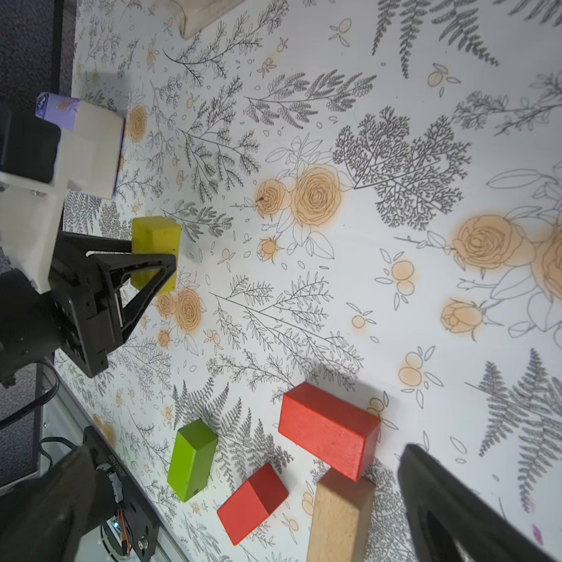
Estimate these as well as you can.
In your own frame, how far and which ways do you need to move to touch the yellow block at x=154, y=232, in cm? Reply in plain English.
In gripper coordinates, the offset from the fingertips to the yellow block at x=154, y=232 is 7.2 cm left, 0.8 cm up and 18.0 cm forward.
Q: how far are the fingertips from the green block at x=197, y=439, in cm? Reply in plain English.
The green block at x=197, y=439 lies roughly 22.8 cm from the fingertips.
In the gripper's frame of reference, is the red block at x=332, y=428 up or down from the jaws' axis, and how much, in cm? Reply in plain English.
For the arm to point straight at the red block at x=332, y=428, its up/down shift in the gripper's frame is 7.7 cm down.
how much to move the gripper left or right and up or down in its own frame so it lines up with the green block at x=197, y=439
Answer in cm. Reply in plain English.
To line the gripper up with the green block at x=197, y=439 in its own frame, it should move 4.3 cm left and 17.1 cm down.
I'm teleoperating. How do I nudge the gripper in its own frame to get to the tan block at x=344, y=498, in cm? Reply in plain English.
My fingers reach the tan block at x=344, y=498 once I move 6.3 cm right, 11.1 cm down and 5.7 cm forward.
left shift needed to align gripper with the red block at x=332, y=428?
no
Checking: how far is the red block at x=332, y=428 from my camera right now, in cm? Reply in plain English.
From the look of it, the red block at x=332, y=428 is 19.9 cm from the camera.
